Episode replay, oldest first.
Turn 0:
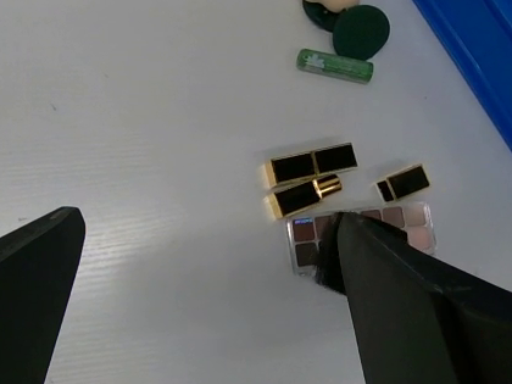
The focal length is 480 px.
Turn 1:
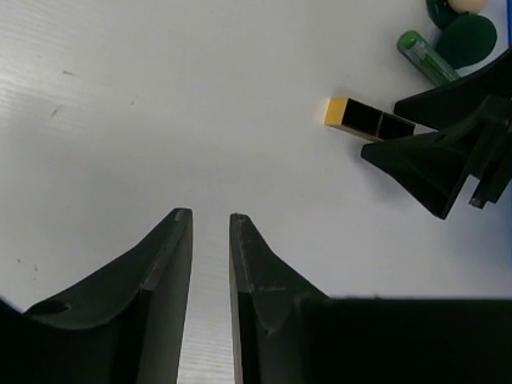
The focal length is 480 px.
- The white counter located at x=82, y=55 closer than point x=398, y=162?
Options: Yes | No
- Yes
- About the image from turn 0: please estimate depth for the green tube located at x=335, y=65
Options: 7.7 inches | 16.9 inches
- 16.9 inches
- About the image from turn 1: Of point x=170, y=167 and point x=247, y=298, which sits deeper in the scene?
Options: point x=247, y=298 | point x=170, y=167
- point x=170, y=167
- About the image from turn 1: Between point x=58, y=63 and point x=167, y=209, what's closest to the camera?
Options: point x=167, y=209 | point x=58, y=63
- point x=58, y=63
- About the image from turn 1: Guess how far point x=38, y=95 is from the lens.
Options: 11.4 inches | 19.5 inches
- 11.4 inches
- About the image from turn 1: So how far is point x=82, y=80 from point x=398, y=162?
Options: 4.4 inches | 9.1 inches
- 9.1 inches
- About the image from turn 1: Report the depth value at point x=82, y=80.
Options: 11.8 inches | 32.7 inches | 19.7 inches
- 11.8 inches
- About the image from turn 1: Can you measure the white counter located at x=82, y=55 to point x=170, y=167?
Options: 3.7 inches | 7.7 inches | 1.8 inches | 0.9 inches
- 3.7 inches
